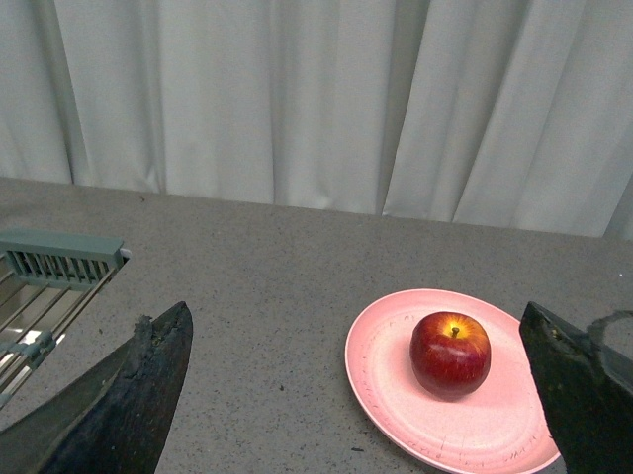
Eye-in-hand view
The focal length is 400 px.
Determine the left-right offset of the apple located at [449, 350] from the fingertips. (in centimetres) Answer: Just about 11.5 cm to the right.
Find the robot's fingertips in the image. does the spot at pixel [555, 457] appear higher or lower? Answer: In the image, the spot at pixel [555, 457] appears lower than the robot's fingertips.
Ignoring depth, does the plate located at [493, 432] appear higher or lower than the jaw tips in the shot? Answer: In the shot, the plate located at [493, 432] appears lower than the jaw tips.
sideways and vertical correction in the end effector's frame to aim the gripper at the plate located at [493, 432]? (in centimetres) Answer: Move 15.9 cm to the right and 27.7 cm down.
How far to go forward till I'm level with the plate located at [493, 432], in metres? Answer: Around 0.154 m forward.
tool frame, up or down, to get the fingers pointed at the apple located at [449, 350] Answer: For pointing at the apple located at [449, 350], the required vertical shift in the gripper's frame is down.
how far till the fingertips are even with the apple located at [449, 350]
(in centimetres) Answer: Roughly 18.8 cm.
